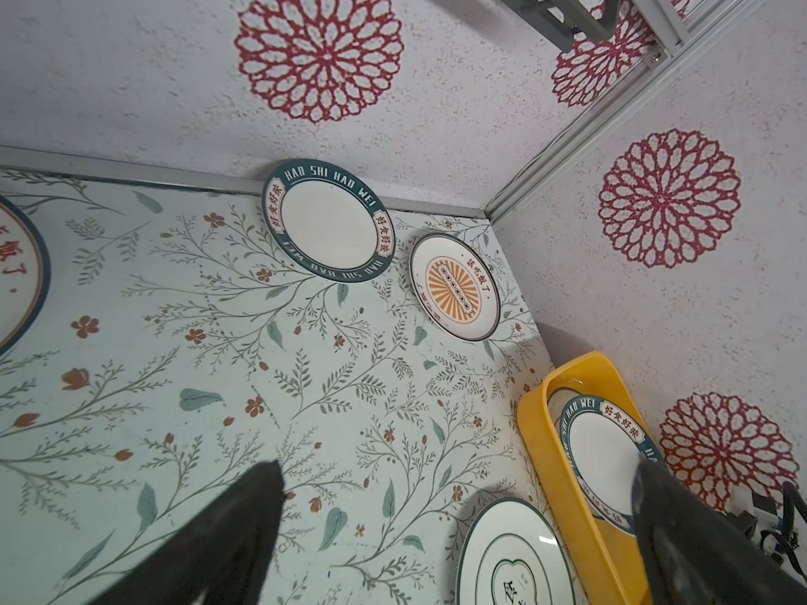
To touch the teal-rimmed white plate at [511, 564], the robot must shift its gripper 2.7 in right, 15.5 in down and 7.1 in forward.
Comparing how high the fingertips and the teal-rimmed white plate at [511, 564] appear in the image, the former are higher.
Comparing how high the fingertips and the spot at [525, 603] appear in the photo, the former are higher.
